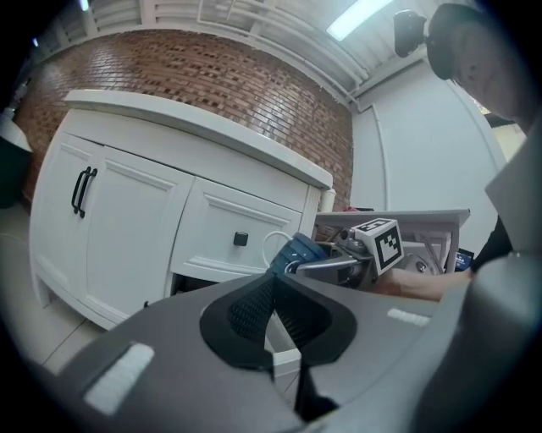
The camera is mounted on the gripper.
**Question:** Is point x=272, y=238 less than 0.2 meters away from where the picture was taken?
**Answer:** No

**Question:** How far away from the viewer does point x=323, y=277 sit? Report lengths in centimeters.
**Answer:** 13

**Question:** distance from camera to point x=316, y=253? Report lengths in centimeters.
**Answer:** 16

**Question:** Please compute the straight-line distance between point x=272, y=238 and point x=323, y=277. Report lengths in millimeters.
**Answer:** 190

